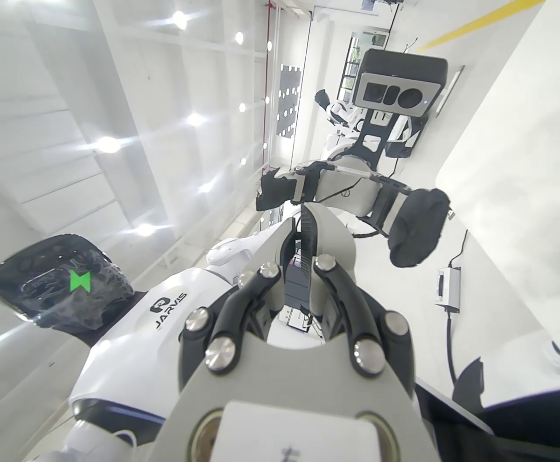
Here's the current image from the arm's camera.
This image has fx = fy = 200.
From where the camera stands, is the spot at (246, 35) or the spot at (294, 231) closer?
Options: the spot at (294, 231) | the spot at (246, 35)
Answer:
the spot at (294, 231)
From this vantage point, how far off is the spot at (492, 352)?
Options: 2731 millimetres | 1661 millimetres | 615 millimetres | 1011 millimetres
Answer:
615 millimetres
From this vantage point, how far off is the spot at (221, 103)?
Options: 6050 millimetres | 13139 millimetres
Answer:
6050 millimetres
